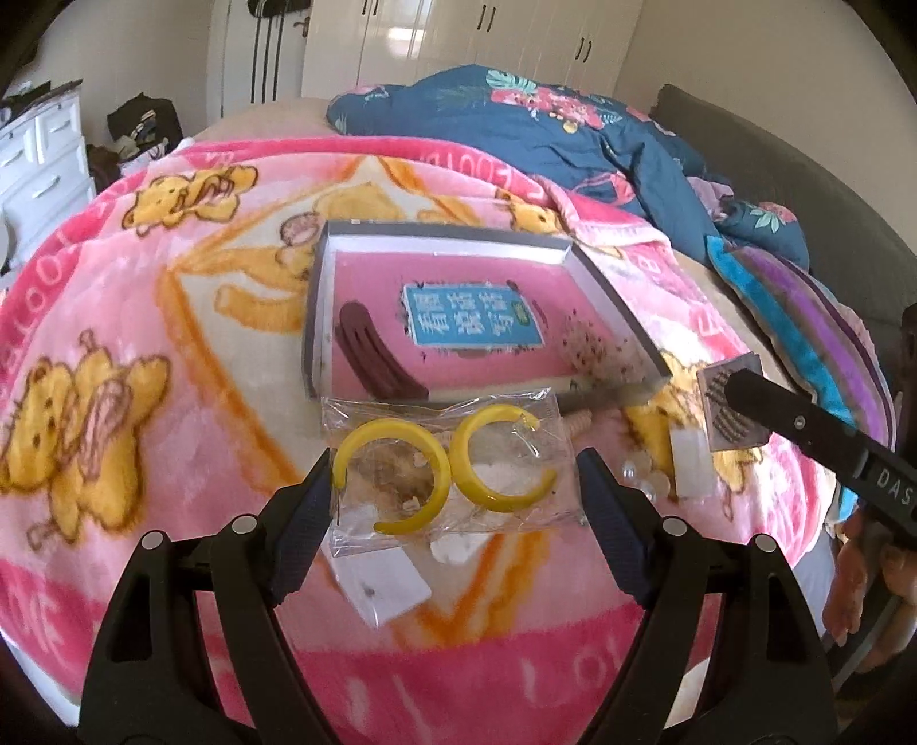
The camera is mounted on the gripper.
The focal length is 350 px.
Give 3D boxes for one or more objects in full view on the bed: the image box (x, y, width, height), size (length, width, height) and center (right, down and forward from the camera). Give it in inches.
- pink box: [303, 221, 368, 189]; [12.5, 9.4, 1.5]; [1.1, -2.7, 12.4] in

